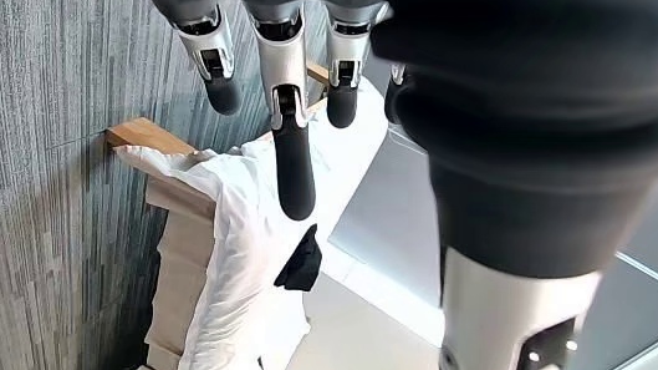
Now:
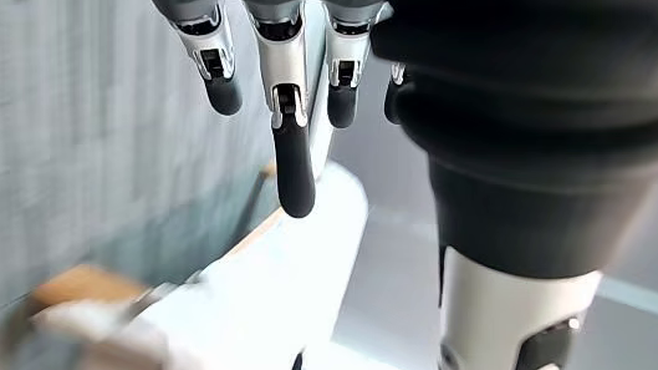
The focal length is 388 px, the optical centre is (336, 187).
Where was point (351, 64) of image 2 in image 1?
on the gripper
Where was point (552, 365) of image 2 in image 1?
on the gripper
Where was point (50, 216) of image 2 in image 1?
[126, 67]
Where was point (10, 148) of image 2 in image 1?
[104, 1]
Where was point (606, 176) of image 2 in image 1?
on the gripper
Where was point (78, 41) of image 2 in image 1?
out of view
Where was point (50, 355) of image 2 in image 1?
[115, 183]
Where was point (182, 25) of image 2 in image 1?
on the gripper
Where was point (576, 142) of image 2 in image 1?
on the gripper
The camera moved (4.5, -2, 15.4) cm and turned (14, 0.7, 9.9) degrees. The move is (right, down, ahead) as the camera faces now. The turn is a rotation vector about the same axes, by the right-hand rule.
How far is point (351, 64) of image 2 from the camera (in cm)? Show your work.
In image 1: it moves with the camera, so can't triangulate
Depth ≈ 15.8 cm
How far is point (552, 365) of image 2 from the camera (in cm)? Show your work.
In image 1: it moves with the camera, so can't triangulate
Depth ≈ 10.0 cm
